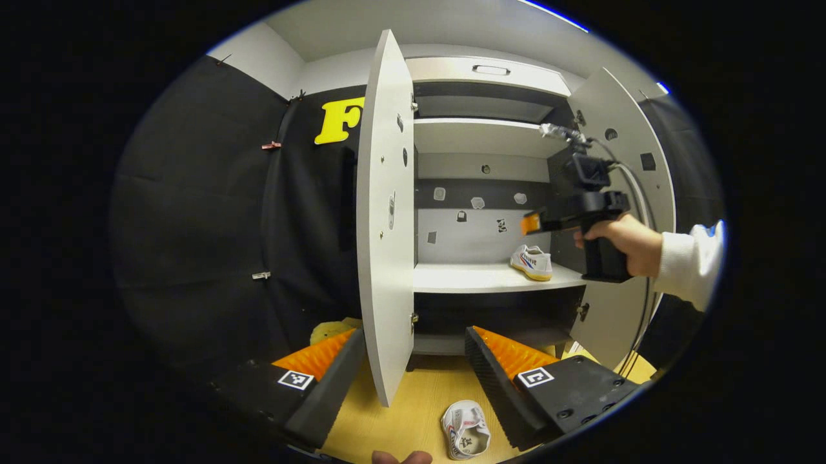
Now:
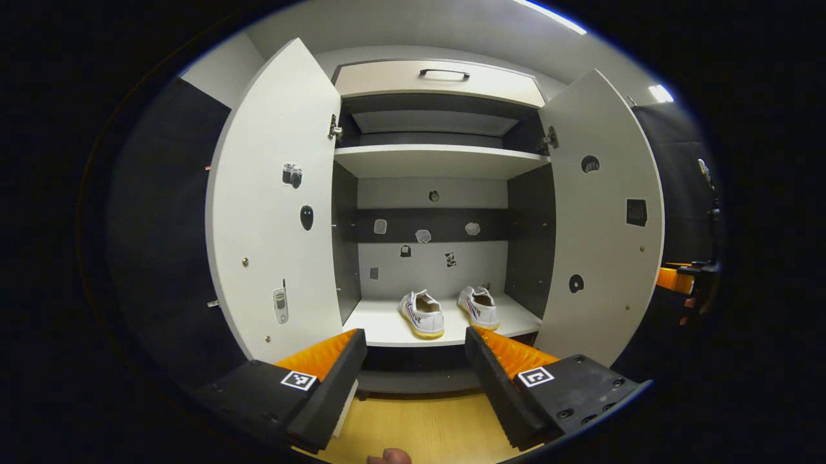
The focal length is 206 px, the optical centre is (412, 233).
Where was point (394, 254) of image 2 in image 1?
[451, 219]
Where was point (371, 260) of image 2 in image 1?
[430, 225]
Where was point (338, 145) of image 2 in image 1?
[415, 117]
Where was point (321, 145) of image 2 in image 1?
[406, 114]
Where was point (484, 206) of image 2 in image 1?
[530, 179]
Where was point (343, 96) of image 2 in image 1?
[413, 81]
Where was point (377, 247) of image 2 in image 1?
[436, 212]
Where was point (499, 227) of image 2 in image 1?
[543, 198]
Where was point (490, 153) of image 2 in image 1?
[535, 129]
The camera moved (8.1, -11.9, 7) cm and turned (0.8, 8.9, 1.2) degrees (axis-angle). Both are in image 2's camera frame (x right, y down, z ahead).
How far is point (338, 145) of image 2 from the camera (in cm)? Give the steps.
Same point in image 1: (415, 117)
Lens distortion: too large to triangulate
Estimated depth ~ 39.5 cm
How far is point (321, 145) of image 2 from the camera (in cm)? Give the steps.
Same point in image 1: (406, 114)
Lens distortion: too large to triangulate
Estimated depth ~ 29.7 cm
